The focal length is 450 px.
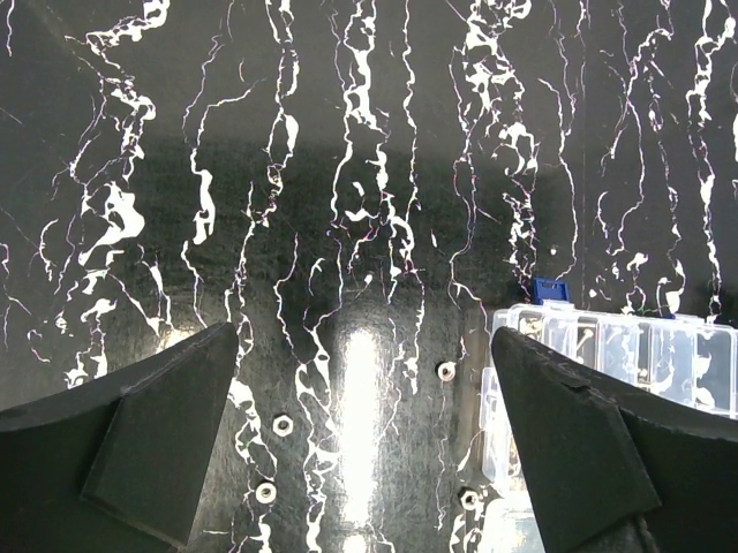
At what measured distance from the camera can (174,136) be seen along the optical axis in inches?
12.26

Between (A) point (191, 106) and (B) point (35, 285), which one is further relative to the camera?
(A) point (191, 106)

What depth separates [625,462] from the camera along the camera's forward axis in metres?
0.075

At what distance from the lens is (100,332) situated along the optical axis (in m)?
0.293

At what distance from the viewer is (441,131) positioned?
35.2 centimetres

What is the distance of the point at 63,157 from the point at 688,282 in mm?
499

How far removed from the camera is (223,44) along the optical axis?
1.059ft

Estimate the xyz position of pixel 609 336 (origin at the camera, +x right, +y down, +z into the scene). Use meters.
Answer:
(0.197, 0.046, 0.368)

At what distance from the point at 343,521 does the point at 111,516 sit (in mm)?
270

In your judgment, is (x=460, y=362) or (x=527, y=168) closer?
(x=460, y=362)

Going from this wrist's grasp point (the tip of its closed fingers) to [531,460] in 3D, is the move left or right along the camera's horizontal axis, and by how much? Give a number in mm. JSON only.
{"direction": "right", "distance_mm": 45}

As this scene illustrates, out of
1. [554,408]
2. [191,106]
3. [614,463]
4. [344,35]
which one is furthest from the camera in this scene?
[344,35]

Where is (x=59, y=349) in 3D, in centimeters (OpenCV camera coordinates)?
(-20.1, 4.5, 28.7)

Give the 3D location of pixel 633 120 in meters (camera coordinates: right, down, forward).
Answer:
(0.230, -0.141, 0.390)

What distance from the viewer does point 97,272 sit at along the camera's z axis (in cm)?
29.5

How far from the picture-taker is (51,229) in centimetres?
29.1

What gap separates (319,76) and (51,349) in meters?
0.264

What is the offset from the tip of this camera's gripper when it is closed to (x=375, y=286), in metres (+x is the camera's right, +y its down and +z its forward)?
(0.005, -0.015, 0.183)

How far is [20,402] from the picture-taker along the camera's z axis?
280 millimetres

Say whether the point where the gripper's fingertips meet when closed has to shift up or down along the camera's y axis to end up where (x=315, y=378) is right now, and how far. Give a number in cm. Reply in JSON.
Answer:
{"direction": "down", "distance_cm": 5.0}

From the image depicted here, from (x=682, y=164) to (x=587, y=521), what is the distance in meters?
0.417

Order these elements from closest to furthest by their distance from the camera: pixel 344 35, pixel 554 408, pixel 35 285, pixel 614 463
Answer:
pixel 614 463, pixel 554 408, pixel 35 285, pixel 344 35

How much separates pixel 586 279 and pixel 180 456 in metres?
0.347

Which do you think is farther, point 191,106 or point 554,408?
point 191,106

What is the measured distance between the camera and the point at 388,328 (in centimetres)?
33.2

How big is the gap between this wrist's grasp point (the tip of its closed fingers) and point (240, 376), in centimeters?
18.8

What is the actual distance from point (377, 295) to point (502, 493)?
16.1 cm
